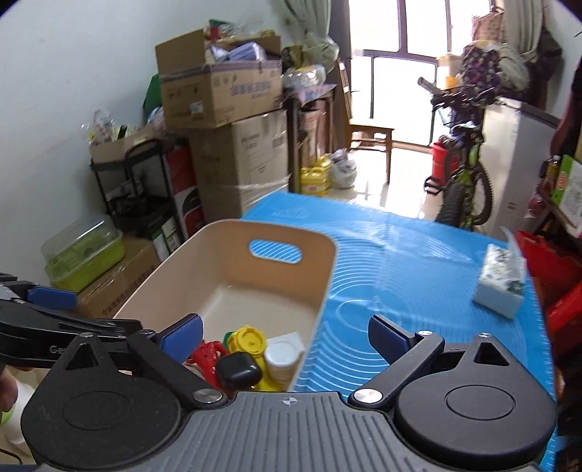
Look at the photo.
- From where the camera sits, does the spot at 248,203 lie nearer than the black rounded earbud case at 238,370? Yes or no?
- no
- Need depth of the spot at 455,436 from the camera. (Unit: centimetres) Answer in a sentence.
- The spot at 455,436 sits about 3.7 cm away.
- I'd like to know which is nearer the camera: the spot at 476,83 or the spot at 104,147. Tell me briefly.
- The spot at 104,147, I think.
